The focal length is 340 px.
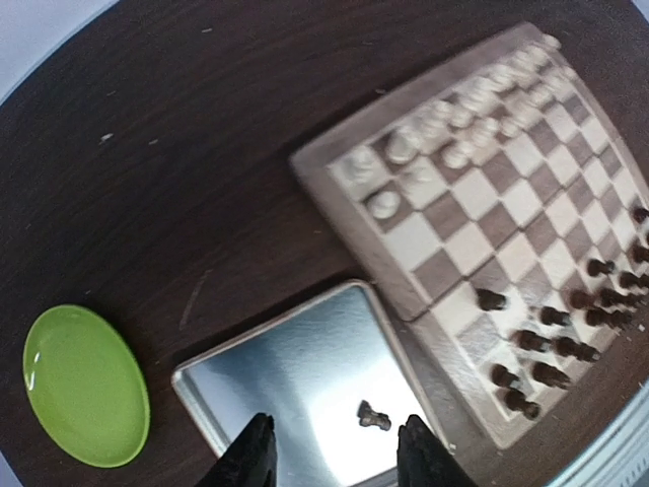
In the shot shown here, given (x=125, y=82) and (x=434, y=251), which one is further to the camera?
(x=125, y=82)

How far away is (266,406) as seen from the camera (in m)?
0.25

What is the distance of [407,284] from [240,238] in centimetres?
12.8

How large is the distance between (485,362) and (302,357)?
0.452ft

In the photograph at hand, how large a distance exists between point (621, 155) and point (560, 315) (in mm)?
185

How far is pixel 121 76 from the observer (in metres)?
0.26

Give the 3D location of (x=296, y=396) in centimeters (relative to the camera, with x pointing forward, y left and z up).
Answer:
(24.7, 2.8, -11.0)

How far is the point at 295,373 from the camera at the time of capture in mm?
248

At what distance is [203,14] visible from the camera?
0.27m

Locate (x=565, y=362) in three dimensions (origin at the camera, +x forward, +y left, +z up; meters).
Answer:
(0.231, -0.194, -0.092)

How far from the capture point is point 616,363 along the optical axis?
0.846 feet

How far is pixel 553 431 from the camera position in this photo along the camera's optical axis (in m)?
0.25

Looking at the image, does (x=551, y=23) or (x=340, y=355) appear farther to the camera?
(x=551, y=23)

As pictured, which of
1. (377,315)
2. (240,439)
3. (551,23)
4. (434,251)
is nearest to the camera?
(240,439)

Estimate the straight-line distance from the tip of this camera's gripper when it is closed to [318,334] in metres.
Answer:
0.16

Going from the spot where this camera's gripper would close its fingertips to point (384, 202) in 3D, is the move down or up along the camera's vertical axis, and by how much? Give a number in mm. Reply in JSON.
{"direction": "up", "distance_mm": 87}

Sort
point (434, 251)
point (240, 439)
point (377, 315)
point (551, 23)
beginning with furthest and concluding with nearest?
1. point (551, 23)
2. point (377, 315)
3. point (434, 251)
4. point (240, 439)

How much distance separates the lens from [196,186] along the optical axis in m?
0.26

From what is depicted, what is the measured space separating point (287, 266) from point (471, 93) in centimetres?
20.1

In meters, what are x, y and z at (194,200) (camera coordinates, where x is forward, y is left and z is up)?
(0.256, 0.111, 0.042)

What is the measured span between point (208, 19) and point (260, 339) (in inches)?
11.91

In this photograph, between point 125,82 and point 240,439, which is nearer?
point 240,439

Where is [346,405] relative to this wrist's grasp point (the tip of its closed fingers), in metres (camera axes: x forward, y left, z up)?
(0.154, -0.009, -0.065)

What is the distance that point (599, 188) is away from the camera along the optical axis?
24.1 cm

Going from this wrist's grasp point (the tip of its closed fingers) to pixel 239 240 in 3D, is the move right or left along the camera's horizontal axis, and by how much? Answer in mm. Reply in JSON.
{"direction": "left", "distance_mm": 73}

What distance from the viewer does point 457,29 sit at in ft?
0.90

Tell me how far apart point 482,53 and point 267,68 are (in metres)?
0.19
